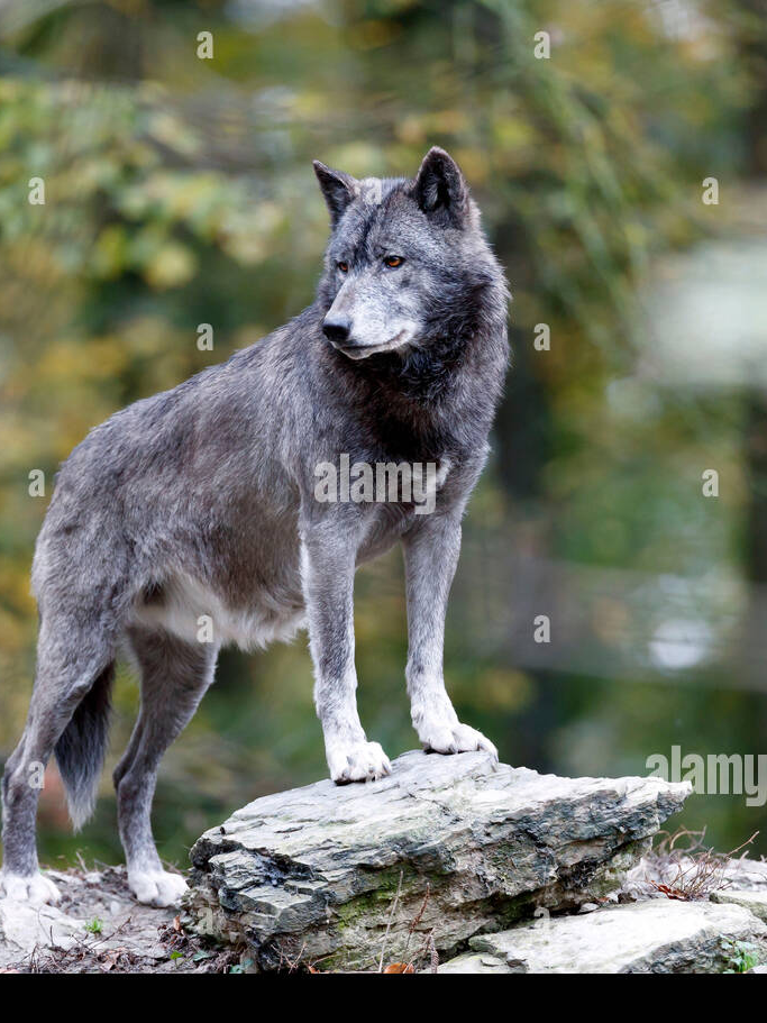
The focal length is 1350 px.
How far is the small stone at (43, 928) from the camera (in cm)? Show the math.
Edge pixels: (1, 922), (87, 933)
Actual size: about 37.5 cm
Apparent size = sqrt((87 - 1)^2 + (933 - 922)^2) = 87 px
Depth = focal length * actual size / apparent size = 1350 * 37.5 / 87 = 581.9 cm
